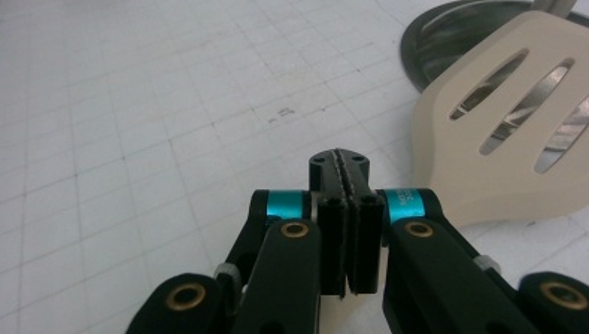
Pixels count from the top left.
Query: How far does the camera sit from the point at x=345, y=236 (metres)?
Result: Roughly 0.074 m.
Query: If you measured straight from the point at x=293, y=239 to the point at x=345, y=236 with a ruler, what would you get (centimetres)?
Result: Roughly 1.5 cm in a straight line.
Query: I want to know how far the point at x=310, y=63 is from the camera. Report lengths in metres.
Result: Maybe 0.206 m.
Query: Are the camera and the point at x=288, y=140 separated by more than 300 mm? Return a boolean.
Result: false
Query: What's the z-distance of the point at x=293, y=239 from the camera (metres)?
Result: Roughly 0.064 m.
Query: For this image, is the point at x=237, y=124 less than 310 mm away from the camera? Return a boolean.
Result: true
